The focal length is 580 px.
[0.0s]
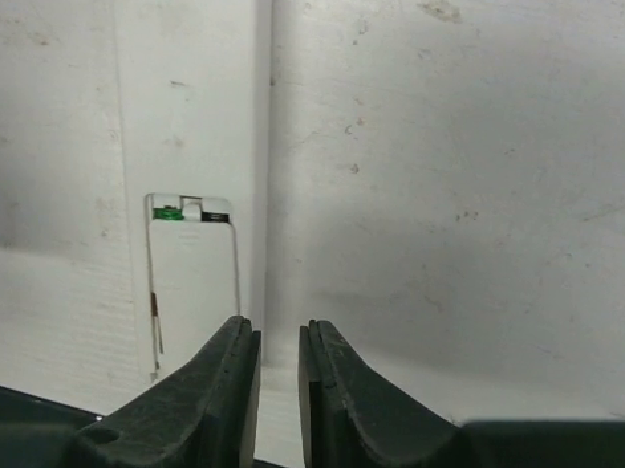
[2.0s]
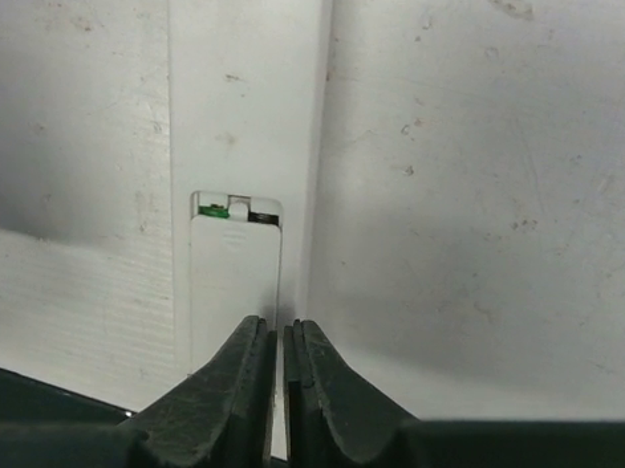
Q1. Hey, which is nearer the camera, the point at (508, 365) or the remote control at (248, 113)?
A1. The remote control at (248, 113).

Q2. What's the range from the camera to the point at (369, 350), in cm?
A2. Approximately 17.8 centimetres.

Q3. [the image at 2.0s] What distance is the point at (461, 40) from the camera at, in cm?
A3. Approximately 14.2 centimetres.

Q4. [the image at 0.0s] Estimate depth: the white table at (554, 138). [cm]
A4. Approximately 15.3 centimetres.

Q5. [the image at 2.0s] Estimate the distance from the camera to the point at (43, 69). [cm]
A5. Approximately 16.1 centimetres.

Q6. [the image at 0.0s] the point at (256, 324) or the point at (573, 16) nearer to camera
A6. The point at (573, 16).

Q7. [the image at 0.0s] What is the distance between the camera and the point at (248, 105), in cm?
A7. Approximately 13.9 centimetres.

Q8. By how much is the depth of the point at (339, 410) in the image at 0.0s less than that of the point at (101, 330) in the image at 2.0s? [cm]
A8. 10.6 centimetres.

